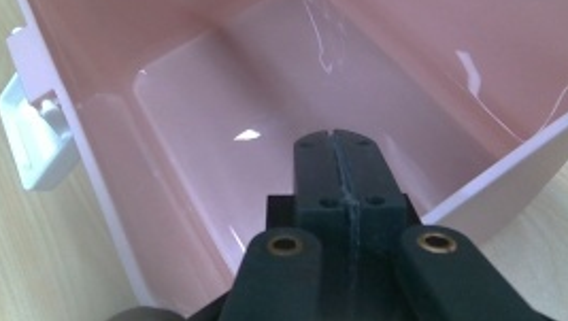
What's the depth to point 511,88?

about 209 mm

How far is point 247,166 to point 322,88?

about 64 mm

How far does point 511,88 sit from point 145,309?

about 199 mm

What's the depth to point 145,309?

about 61 mm

